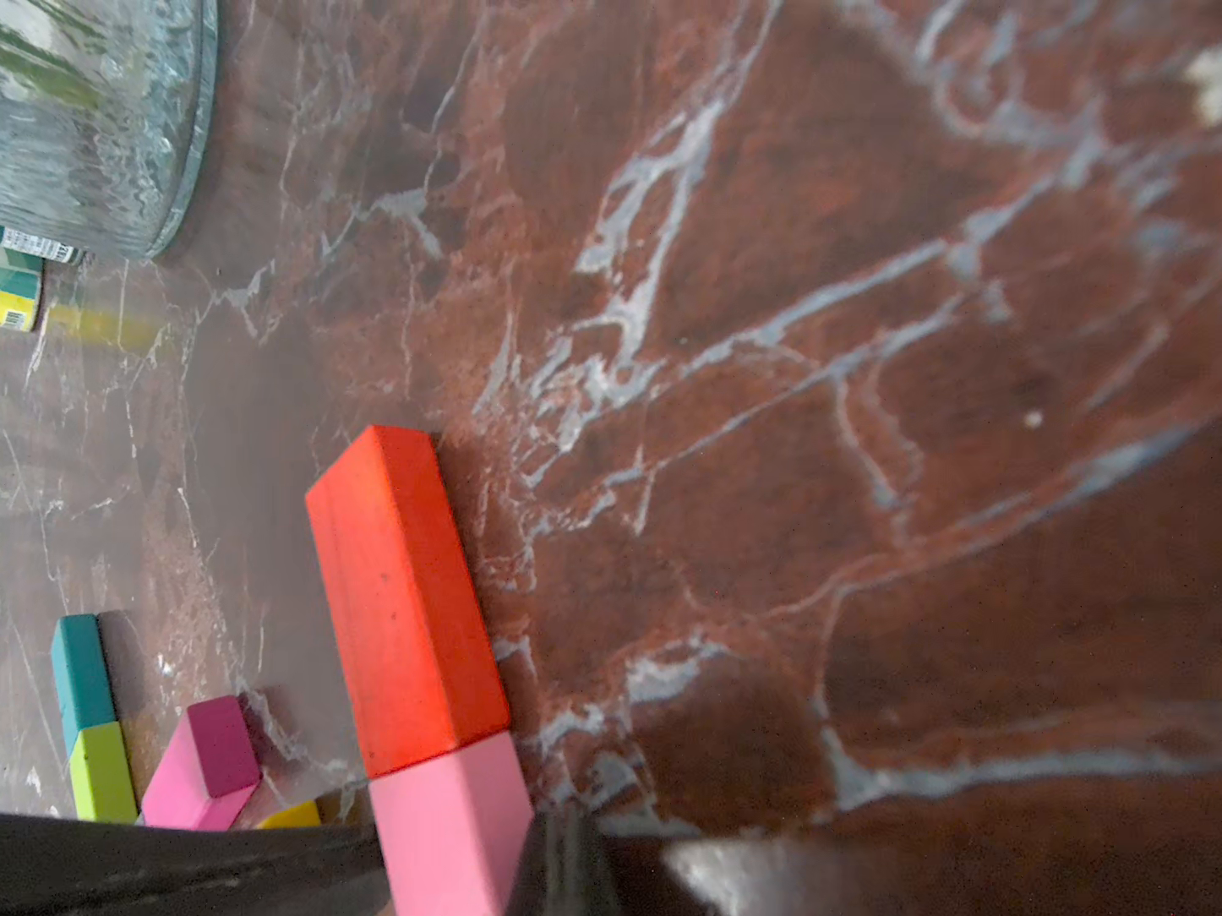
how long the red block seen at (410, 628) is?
Around 5.8 centimetres long.

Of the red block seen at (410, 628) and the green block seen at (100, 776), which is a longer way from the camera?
The green block is more distant.

